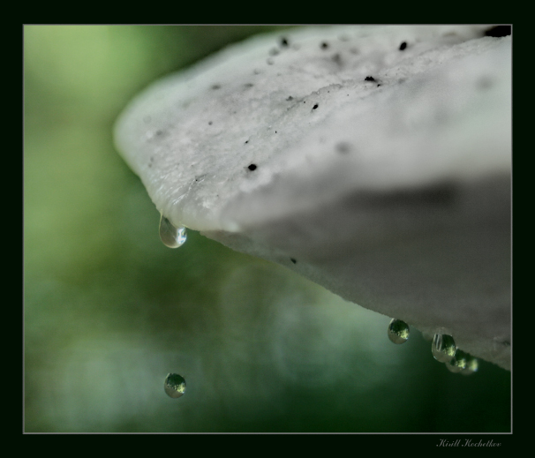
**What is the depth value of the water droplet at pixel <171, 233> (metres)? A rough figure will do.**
The water droplet at pixel <171, 233> sits about 0.12m away.

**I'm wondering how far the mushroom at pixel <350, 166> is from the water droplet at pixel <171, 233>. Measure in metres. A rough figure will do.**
roughly 0.03m

